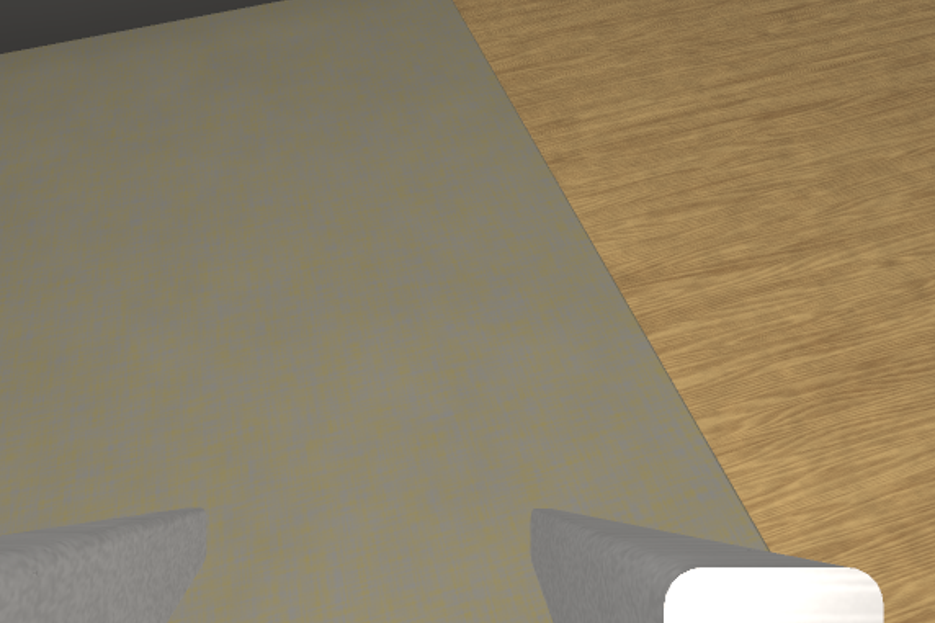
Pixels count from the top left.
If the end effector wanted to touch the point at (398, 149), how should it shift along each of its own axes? right: 0.1 centimeters, then up: 17.3 centimeters, then forward: 23.4 centimeters
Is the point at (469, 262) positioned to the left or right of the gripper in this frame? right
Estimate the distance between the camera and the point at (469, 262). 31.0 centimeters
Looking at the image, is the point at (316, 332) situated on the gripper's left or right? left
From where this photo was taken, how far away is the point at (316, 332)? 29.0 centimeters
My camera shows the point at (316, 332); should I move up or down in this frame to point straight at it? up
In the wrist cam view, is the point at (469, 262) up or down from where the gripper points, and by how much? up: 9.0 centimeters
